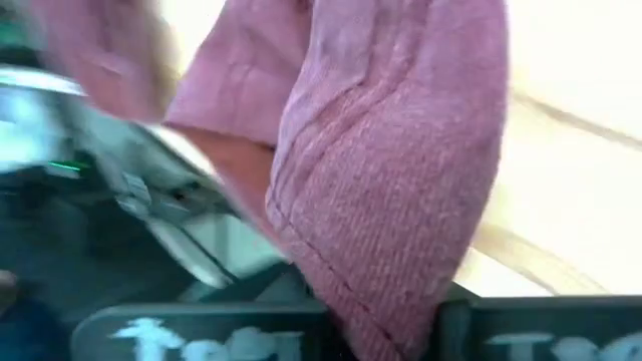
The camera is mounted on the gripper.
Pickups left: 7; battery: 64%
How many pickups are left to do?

There are 7 pickups left.

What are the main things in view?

pink ribbed cloth, dark gripper fingers, pale surface, blurry equipment

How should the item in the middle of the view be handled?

Grip it firmly by a fold and move it slowly so that it doesn't slip or snag.

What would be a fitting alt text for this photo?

A dusky pink ribbed cloth item hangs in front of a pale surface, with dark gripper fingers below.

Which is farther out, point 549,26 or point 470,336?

Point 549,26.

